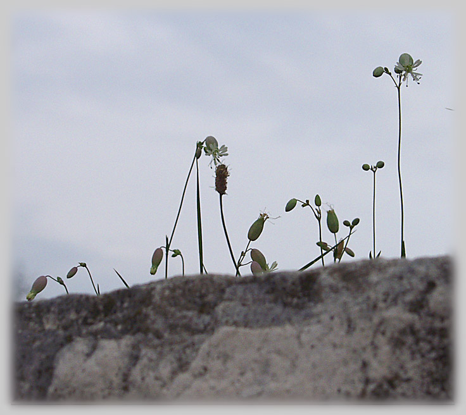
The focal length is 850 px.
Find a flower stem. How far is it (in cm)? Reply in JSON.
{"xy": [199, 220], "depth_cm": 48.8}
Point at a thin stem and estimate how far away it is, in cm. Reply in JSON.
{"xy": [398, 159], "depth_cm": 52.3}
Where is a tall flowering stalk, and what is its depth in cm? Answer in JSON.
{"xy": [403, 76], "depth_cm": 53.9}
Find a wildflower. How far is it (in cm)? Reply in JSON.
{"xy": [408, 68], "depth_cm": 53.8}
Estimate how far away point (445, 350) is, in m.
0.333
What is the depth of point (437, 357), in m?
0.333
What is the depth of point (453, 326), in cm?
33.4
